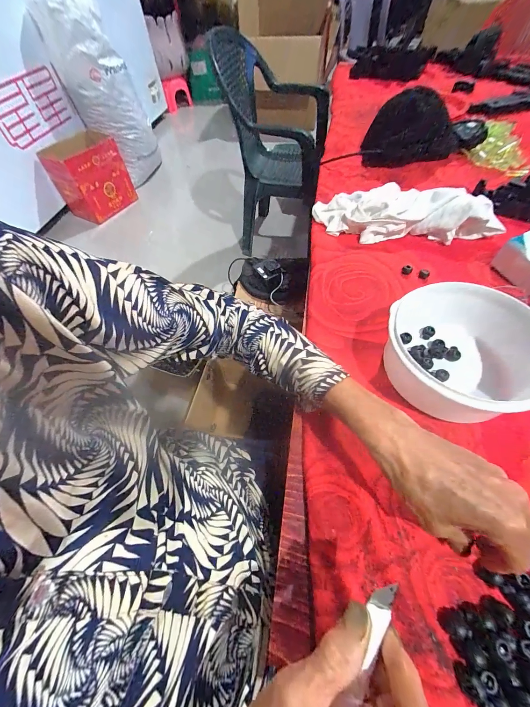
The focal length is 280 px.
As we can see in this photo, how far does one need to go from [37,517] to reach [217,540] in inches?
6.14

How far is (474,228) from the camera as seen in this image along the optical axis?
0.463m

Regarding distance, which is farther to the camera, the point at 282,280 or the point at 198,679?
the point at 282,280

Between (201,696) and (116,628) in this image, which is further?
(201,696)

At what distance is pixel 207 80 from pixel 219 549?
2841mm

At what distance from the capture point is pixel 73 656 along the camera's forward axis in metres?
0.162

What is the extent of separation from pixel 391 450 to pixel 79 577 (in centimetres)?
23.4

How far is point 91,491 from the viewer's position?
0.193 m

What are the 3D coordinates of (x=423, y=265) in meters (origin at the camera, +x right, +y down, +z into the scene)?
(0.266, -0.147, 0.466)

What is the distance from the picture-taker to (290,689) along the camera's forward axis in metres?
0.148

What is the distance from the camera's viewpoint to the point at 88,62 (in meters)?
1.259

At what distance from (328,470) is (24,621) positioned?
0.801 ft

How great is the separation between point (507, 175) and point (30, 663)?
947 mm

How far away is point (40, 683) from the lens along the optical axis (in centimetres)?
14.5

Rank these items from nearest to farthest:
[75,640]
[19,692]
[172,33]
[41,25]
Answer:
[19,692] → [75,640] → [41,25] → [172,33]

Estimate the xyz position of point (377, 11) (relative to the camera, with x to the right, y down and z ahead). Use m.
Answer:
(0.529, -1.602, 1.299)

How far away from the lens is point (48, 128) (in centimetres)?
128.4

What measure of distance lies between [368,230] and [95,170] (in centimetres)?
151.8

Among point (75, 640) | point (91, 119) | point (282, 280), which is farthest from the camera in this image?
point (91, 119)

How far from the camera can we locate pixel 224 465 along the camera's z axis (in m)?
0.356

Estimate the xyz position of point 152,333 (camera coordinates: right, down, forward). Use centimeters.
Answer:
(-9.8, -1.8, 24.1)

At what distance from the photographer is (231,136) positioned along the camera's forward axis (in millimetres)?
2165

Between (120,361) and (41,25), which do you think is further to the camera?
(41,25)
